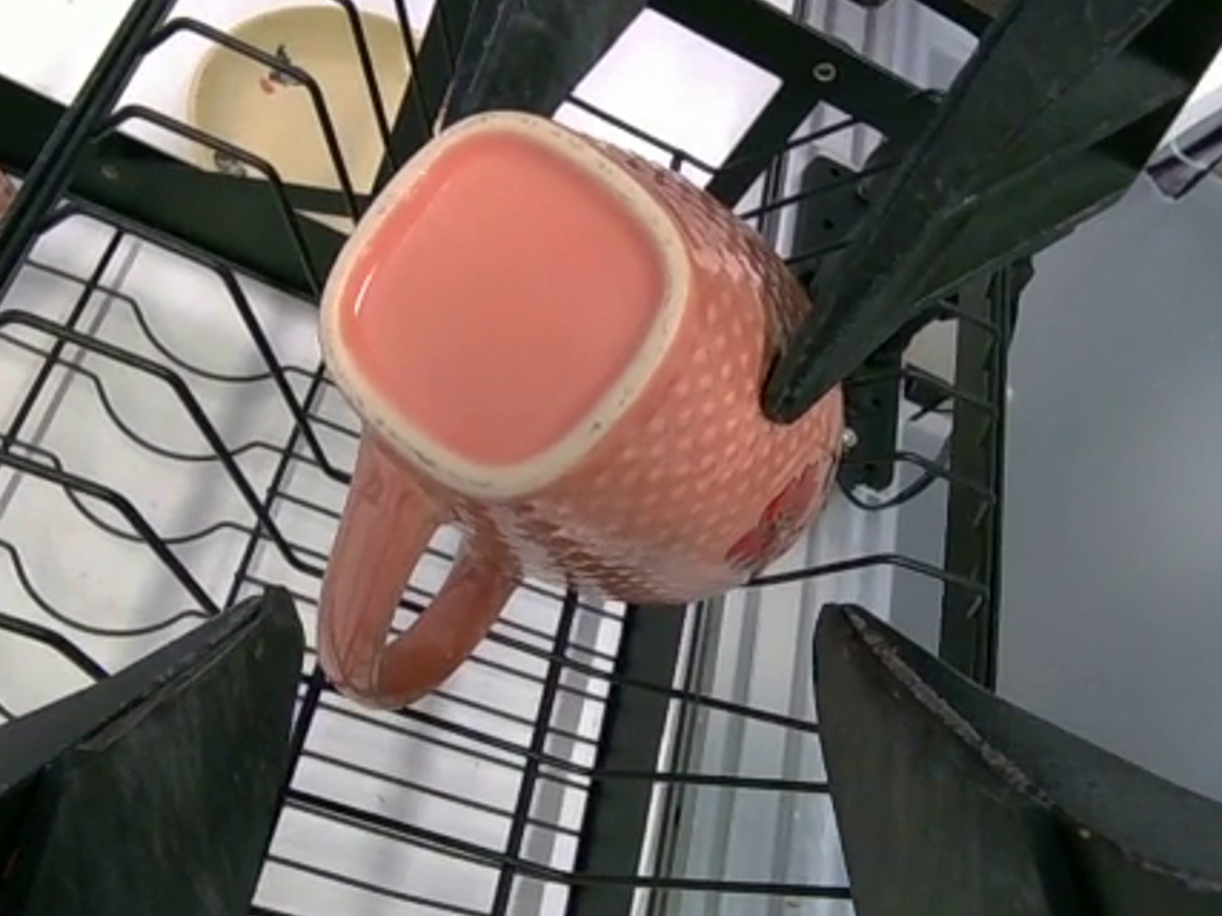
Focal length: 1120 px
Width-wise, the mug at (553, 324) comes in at 72 millimeters.
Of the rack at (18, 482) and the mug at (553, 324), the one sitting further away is the rack.
